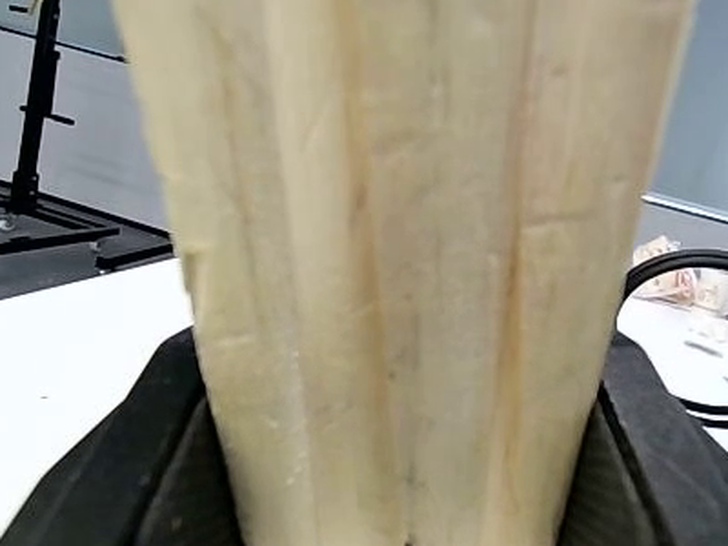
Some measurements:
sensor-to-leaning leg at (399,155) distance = 5 centimeters
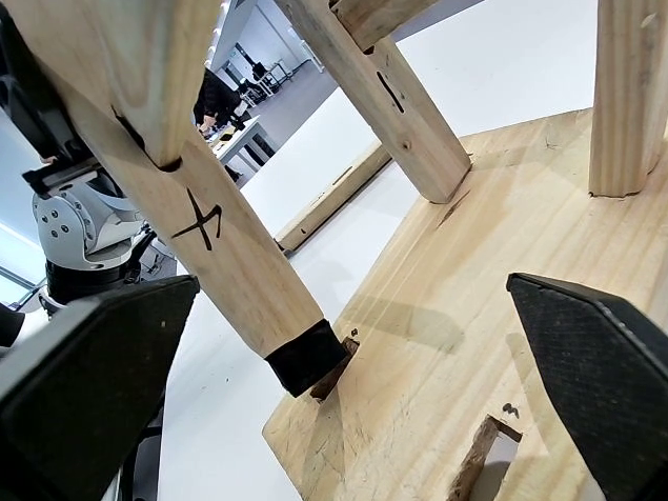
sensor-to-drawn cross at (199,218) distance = 14 centimeters
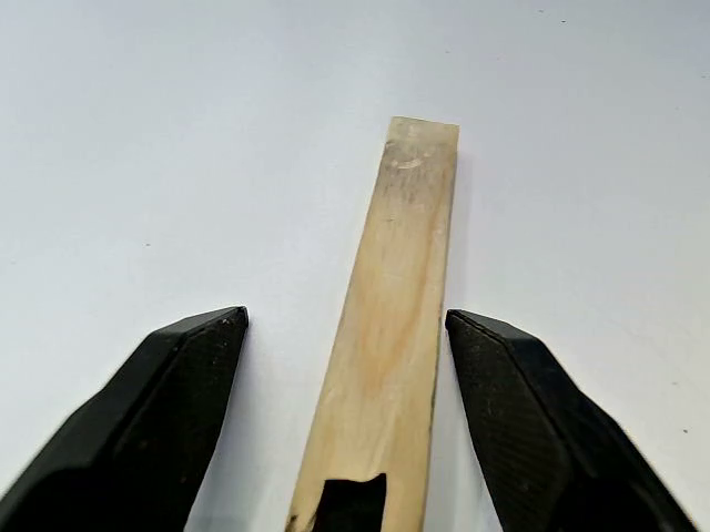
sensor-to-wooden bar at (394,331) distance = 8 centimeters
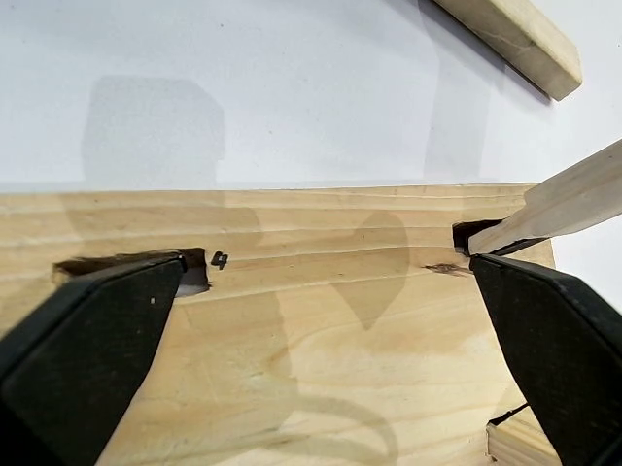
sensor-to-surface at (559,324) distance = 6 centimeters
